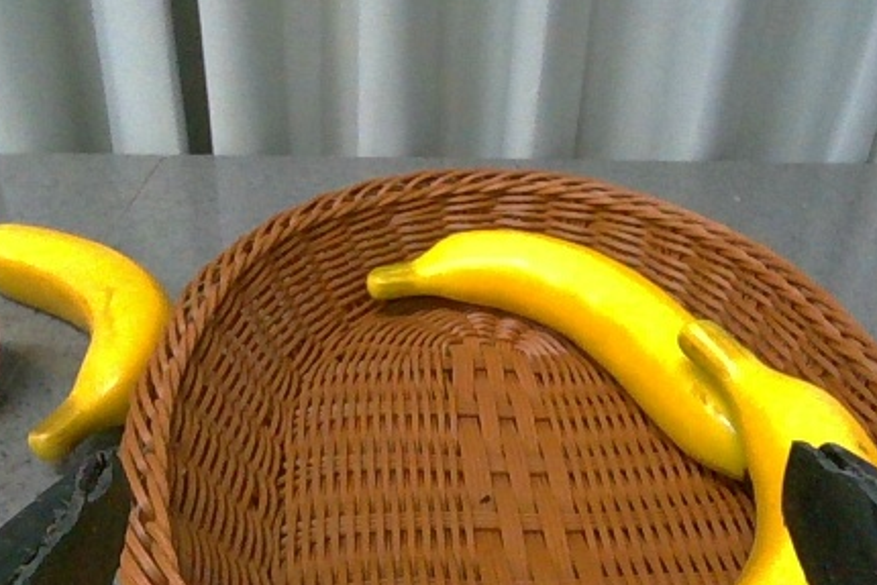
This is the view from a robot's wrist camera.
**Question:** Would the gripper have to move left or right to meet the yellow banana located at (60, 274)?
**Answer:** left

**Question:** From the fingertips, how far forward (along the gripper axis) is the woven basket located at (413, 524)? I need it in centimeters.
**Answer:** 12.6 cm

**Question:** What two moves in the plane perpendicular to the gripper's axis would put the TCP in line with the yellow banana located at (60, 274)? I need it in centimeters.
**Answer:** 15.6 cm to the left, 12.1 cm down

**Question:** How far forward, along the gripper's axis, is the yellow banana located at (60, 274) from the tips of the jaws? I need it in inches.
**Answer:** 10.4 in

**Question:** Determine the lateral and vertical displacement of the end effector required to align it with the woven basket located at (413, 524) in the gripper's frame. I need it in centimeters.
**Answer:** 0.8 cm to the right, 14.3 cm down

